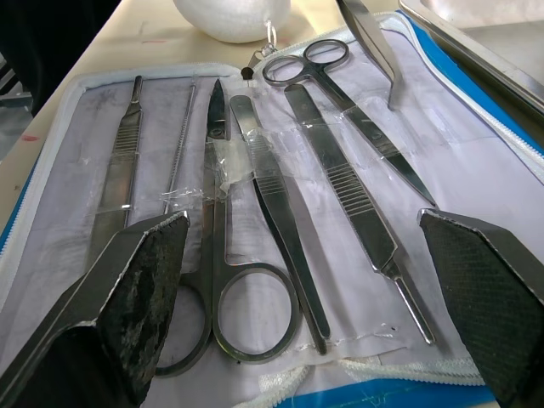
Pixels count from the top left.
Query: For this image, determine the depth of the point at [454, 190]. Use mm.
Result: The camera is 104 millimeters from the point at [454, 190].
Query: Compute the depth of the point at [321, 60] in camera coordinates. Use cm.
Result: Approximately 17.1 centimeters.
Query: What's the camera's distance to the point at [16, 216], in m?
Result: Roughly 0.108 meters.
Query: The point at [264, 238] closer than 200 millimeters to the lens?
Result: Yes.
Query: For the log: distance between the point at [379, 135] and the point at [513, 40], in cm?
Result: I get 11.8 centimeters.
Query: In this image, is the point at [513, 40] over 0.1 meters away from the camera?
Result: Yes.
